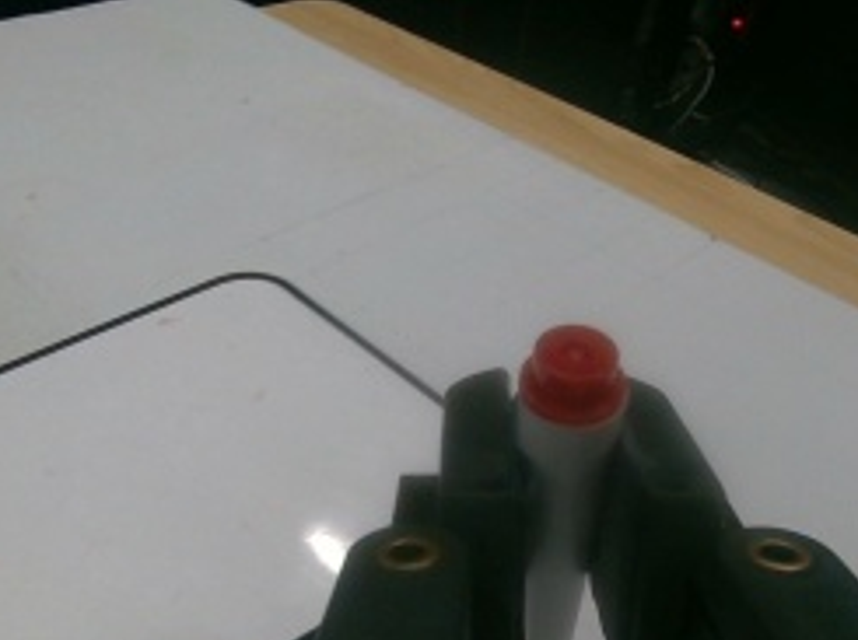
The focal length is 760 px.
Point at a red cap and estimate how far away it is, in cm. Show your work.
Position in the image: (572, 382)
Opposite edges: (523, 375), (621, 375)
Size in pixels = 621 - 523 = 98 px
Actual size ≈ 1.1 cm
Distance = focal length · actual size / size in pixels = 760 · 1.1 / 98 = 8.5 cm
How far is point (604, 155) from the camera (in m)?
0.425
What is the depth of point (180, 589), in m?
0.185
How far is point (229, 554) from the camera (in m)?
0.193
